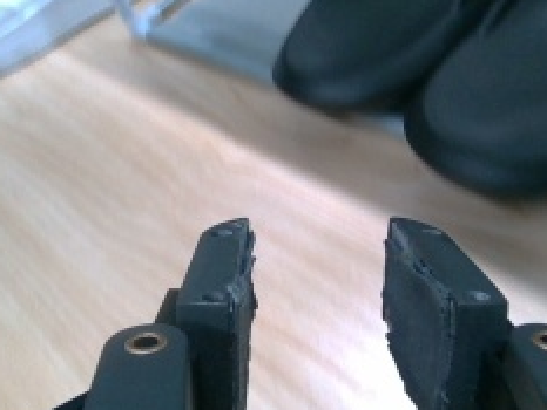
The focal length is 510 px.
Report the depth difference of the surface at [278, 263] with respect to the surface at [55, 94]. -6.1 inches
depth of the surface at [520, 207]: 8.2 inches
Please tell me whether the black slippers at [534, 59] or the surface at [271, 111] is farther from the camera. The surface at [271, 111]
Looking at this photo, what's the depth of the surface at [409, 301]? 3.4 inches
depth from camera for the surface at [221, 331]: 2.9 inches
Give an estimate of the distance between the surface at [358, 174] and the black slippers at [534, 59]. 3.4 inches
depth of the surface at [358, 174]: 9.6 inches
